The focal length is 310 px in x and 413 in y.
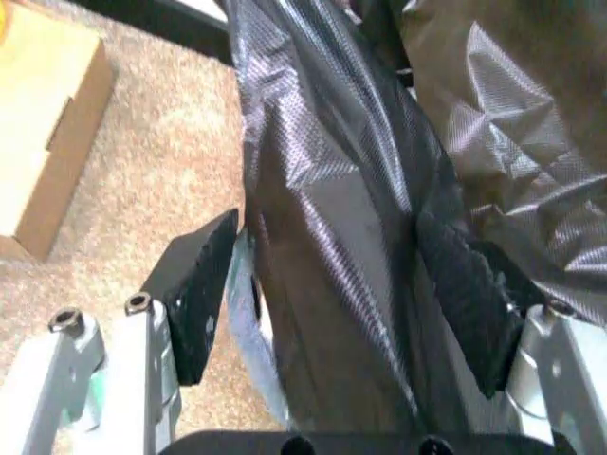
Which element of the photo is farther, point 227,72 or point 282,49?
point 227,72

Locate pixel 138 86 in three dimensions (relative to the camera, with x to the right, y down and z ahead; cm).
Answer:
(-21.1, -13.8, 39.0)

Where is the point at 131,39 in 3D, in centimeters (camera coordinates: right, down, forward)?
(-22.9, -19.0, 40.4)

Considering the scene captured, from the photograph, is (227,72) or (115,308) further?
(227,72)

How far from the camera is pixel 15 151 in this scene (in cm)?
27.0

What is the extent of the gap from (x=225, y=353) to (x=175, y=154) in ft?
0.633

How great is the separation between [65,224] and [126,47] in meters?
0.193

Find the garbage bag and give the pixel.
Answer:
[351,237]

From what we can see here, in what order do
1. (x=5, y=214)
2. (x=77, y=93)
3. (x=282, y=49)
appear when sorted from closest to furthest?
(x=282, y=49) → (x=5, y=214) → (x=77, y=93)

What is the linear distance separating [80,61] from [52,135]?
0.231 ft

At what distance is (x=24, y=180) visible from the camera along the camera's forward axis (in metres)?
0.266

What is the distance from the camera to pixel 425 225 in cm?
11.6

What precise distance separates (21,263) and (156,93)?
0.205 metres

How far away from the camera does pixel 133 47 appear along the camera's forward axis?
40.2 cm

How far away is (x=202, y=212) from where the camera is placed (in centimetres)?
37.2

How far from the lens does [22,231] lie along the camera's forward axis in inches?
10.37

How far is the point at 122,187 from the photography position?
35.1 centimetres

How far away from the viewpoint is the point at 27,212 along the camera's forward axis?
0.875 ft
